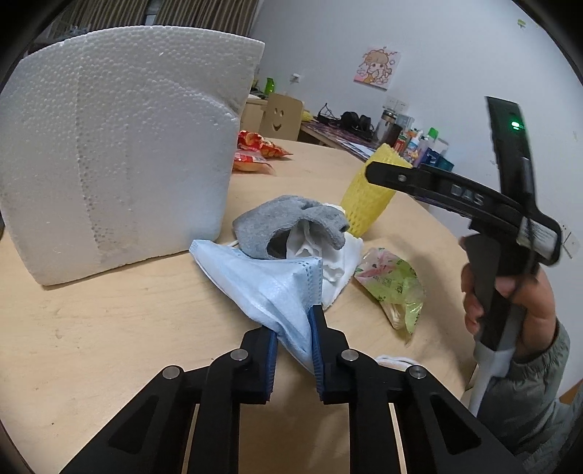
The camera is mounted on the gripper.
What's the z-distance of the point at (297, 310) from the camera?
~4.2 inches
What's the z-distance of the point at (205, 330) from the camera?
~5.0 inches
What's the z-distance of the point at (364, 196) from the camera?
~8.7 inches
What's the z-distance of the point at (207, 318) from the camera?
~5.3 inches
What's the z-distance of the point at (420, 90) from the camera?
~32.8 inches
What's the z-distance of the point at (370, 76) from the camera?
~41.2 inches
